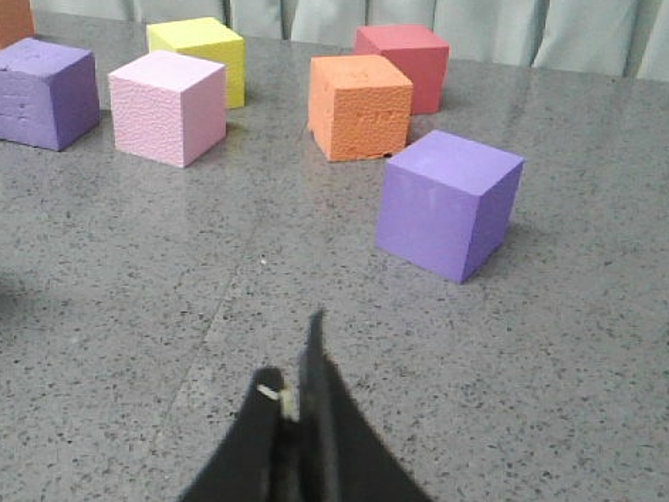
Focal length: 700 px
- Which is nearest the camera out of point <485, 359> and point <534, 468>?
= point <534, 468>
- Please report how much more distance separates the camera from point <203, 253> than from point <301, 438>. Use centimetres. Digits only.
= 31.6
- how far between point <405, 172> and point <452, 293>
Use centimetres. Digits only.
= 7.4
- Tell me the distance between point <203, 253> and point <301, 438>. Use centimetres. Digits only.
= 32.6
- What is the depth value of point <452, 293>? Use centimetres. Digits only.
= 40.5
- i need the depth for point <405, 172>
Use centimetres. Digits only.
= 39.9
